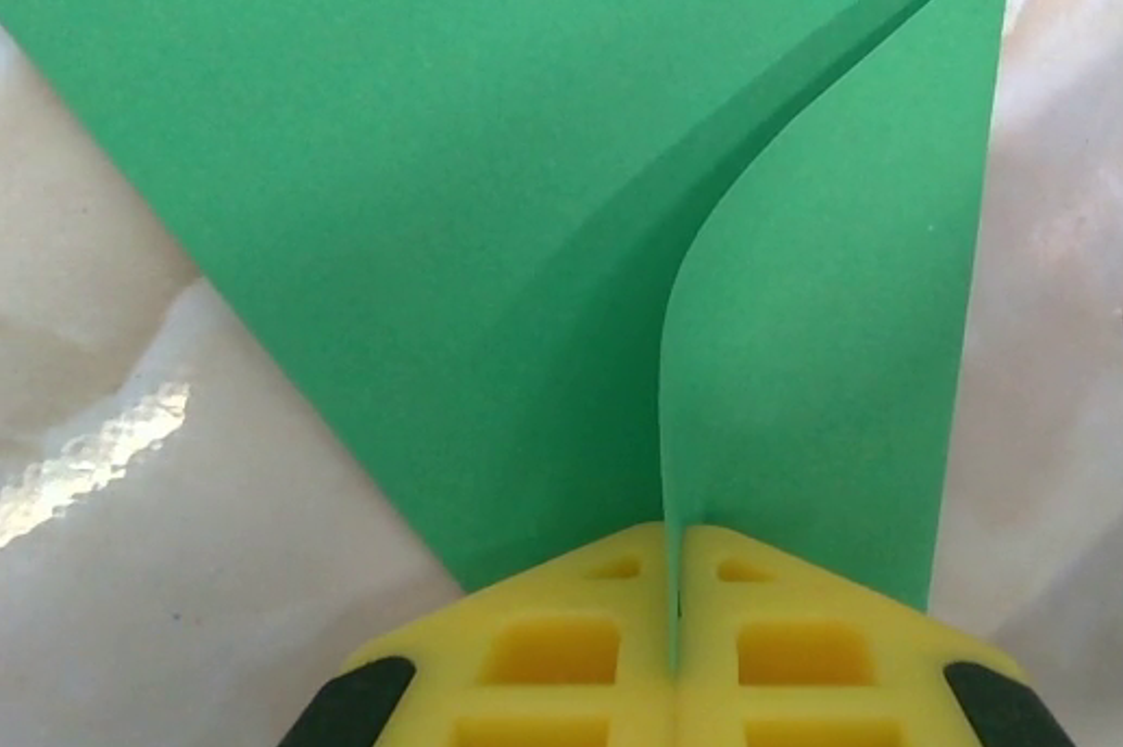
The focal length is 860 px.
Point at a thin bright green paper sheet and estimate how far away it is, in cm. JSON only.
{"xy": [491, 44], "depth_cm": 8.6}
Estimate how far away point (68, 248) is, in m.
0.074
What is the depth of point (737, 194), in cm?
9.5
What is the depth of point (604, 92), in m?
0.090
